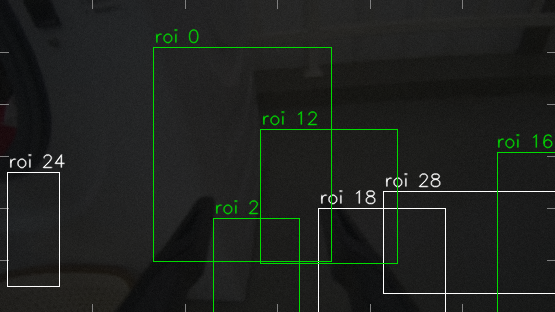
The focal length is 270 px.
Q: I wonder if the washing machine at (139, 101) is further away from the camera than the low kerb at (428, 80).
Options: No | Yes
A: No
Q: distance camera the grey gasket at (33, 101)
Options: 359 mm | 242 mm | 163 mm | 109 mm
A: 242 mm
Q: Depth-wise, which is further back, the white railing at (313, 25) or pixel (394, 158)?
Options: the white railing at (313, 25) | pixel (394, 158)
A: the white railing at (313, 25)
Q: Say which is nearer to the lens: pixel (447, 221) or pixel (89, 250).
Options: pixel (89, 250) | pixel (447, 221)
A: pixel (89, 250)
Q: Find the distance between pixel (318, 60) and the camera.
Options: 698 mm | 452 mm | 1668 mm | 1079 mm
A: 1079 mm
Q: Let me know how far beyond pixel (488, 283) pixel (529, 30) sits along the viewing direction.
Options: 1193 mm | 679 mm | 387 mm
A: 679 mm
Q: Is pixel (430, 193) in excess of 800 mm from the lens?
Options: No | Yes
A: No
